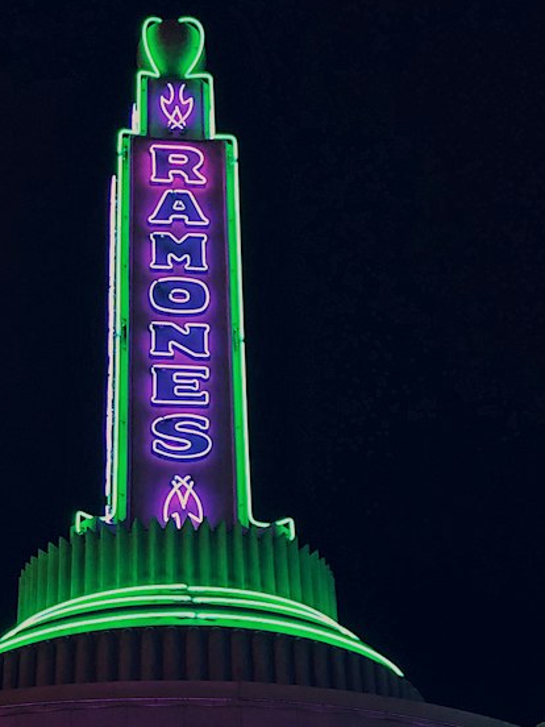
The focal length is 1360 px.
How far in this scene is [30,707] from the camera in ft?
53.9

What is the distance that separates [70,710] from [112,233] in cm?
1164

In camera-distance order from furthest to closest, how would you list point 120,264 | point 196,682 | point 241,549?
point 120,264 → point 241,549 → point 196,682

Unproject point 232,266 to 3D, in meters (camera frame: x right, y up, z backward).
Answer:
(-0.77, 1.80, -25.38)

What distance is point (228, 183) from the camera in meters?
26.6

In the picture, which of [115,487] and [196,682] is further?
[115,487]

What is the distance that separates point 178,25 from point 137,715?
17.7m

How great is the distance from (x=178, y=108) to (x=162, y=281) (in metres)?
5.00

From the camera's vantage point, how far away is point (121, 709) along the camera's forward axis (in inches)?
645

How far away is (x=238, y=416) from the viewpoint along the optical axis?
2348 cm

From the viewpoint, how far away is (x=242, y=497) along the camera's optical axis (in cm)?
2263

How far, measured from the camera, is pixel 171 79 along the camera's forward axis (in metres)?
28.8

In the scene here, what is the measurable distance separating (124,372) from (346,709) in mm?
8469

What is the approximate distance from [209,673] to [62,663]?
2.09 metres

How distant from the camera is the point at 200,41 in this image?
97.7ft

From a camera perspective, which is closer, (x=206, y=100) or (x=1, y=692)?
(x=1, y=692)

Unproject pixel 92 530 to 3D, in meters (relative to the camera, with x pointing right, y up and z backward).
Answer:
(-2.85, -2.64, -21.26)

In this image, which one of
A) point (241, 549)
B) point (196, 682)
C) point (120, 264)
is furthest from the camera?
point (120, 264)

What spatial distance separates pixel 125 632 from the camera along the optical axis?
18.8 metres

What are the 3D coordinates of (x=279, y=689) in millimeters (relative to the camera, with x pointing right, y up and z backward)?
(84, -4077, -16880)

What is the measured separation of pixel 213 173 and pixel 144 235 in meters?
2.26

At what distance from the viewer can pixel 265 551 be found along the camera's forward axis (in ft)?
69.9

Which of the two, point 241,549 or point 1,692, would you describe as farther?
point 241,549
